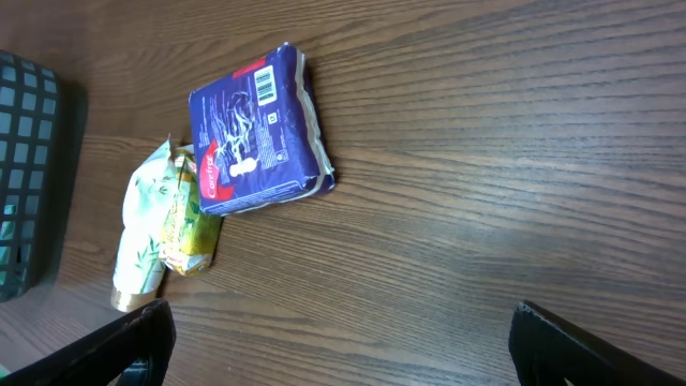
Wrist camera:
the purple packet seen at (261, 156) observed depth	29.4 cm
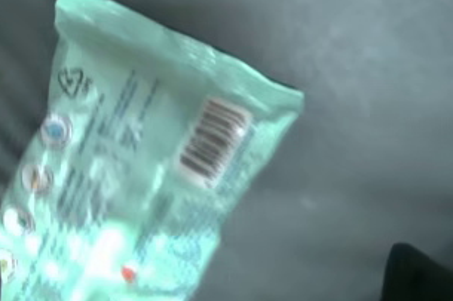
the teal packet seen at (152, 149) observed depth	16.0 cm
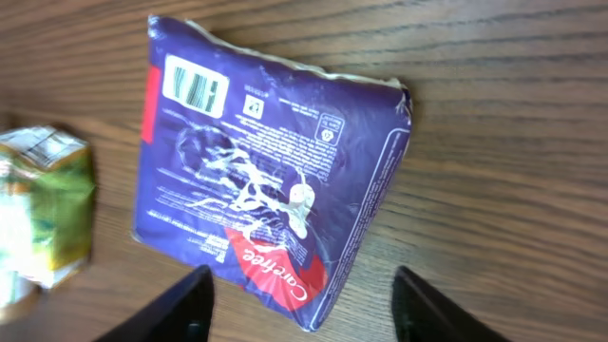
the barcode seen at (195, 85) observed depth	13.7 cm
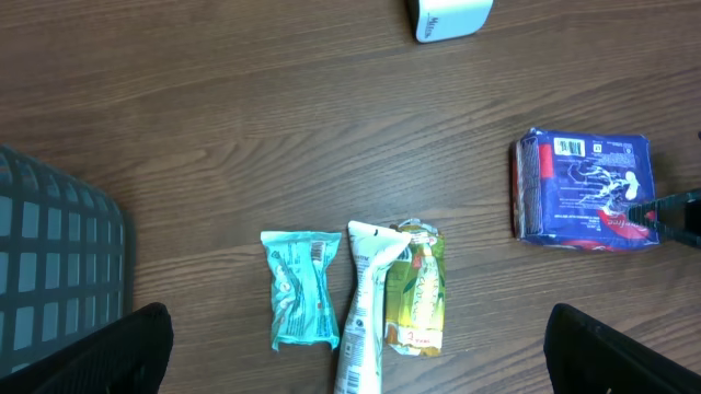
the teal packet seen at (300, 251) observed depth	37.9 cm
